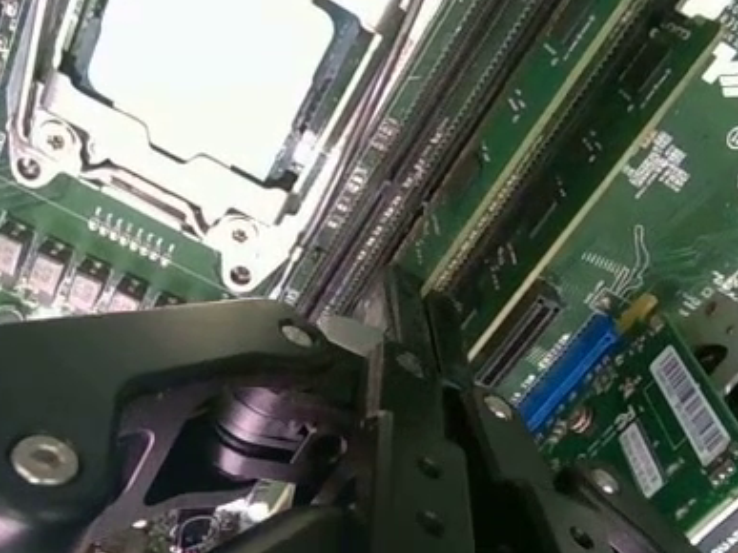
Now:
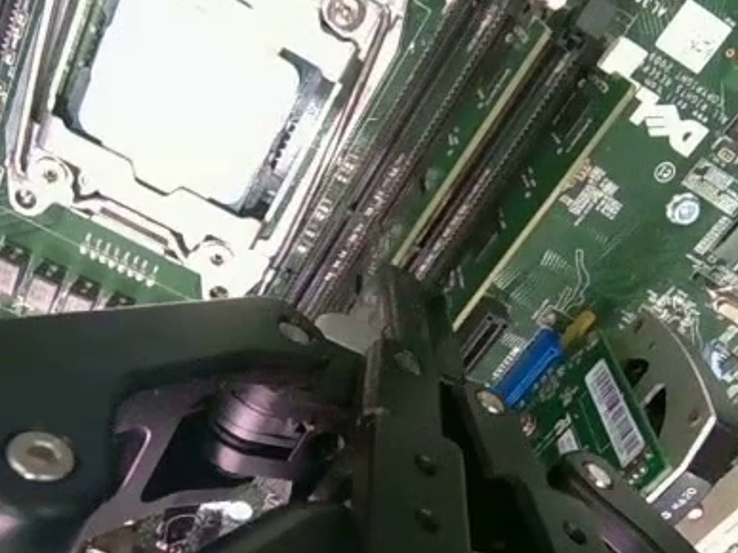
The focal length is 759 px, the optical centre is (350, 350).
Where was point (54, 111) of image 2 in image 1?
[60, 69]
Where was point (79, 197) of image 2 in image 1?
[87, 166]
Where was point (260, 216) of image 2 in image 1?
[287, 187]
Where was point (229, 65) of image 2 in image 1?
[256, 14]
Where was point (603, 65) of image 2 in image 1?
[683, 9]
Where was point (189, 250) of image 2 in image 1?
[209, 226]
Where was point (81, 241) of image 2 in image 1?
[89, 215]
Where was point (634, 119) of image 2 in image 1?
[707, 77]
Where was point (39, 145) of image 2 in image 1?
[43, 107]
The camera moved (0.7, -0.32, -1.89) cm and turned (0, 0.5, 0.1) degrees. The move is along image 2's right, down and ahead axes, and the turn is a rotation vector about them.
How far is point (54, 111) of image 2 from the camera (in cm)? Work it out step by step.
Same point in image 1: (60, 69)
Lens distortion: small
Without the rotation = (60, 69) rotated by (0, -0.5, -0.1) degrees = (52, 69)
Shift in y = 69 - 111 = -42 px
Pixels from centre = 69 - 350 = -281 px
Depth = (focal length · move down - pixels from centre · move ahead) / shift = (759 · (-0.32) - (-281) · (-1.89)) / (-42) = (-242.88 - 531.09) / (-42) = -773.97 / (-42) = 18.4 cm
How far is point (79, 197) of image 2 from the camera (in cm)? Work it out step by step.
Same point in image 1: (87, 166)
Lens distortion: small
Without the rotation = (87, 166) rotated by (0, -0.5, -0.1) degrees = (79, 166)
Shift in y = 166 - 197 = -31 px
Pixels from centre = 166 - 350 = -184 px
Depth = (focal length · move down - pixels from centre · move ahead) / shift = (759 · (-0.32) - (-184) · (-1.89)) / (-31) = (-242.88 - 347.76) / (-31) = -590.64 / (-31) = 19.1 cm
